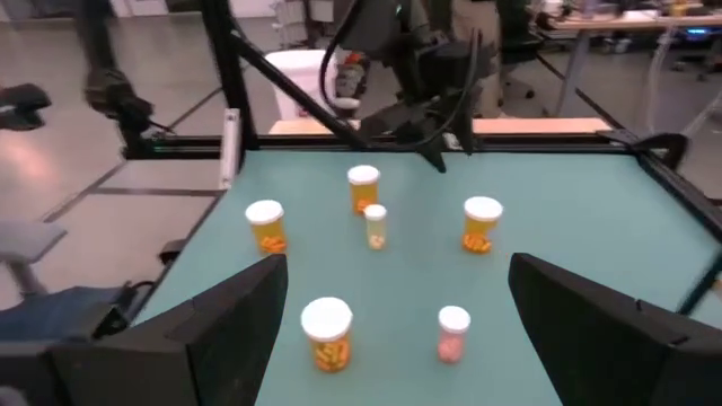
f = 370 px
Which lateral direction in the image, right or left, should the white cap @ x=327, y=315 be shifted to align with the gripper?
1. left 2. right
2. right
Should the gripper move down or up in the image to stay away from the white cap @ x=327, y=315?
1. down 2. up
2. up
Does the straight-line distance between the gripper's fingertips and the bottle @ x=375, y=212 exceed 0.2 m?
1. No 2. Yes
2. Yes
